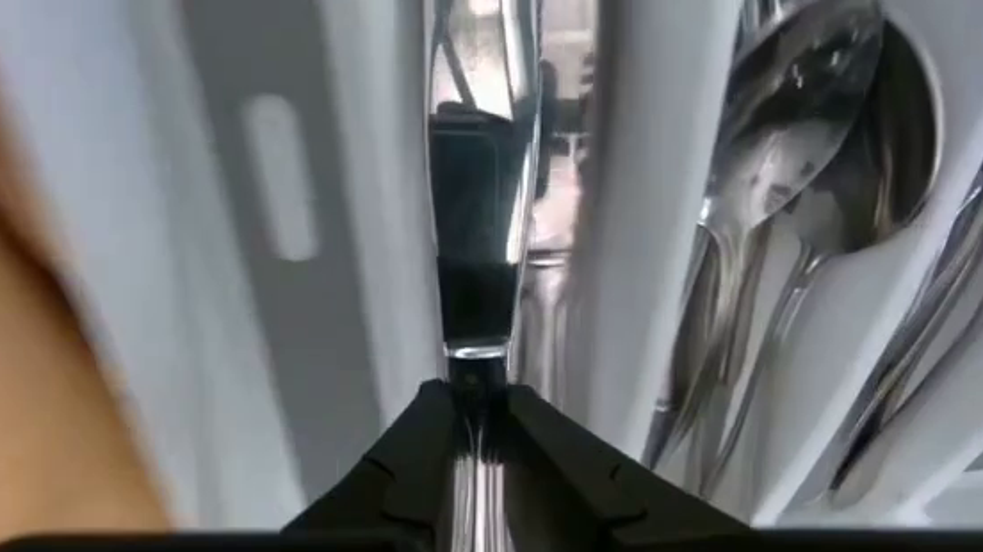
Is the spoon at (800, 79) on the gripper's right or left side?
In the photo, the spoon at (800, 79) is found to the right of the gripper.
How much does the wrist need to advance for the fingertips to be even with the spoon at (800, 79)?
Ignoring sideways offset, the spoon at (800, 79) is ahead of the fingertips along the approach axis by 33 mm.
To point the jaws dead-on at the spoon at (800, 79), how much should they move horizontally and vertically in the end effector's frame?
The in-plane displacement from the gripper axis to the spoon at (800, 79) amounts to 68 mm to the right and 61 mm up.
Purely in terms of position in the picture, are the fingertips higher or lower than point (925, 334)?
In the picture, the fingertips appear lower than point (925, 334).
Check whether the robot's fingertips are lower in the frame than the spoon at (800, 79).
Yes.
